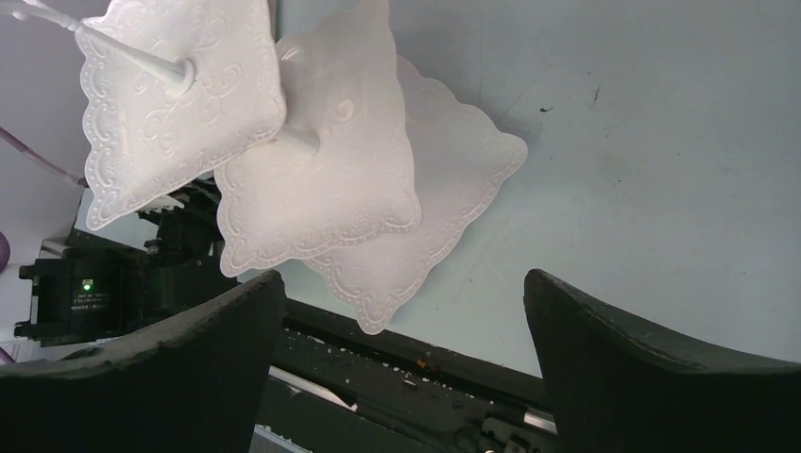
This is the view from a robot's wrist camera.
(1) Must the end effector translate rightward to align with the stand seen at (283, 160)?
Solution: no
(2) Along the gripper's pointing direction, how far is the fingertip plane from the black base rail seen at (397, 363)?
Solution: Approximately 7.9 centimetres.
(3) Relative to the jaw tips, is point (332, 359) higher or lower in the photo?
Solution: Lower.
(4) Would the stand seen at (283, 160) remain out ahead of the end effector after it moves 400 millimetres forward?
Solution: no
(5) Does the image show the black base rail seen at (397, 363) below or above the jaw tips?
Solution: Below.
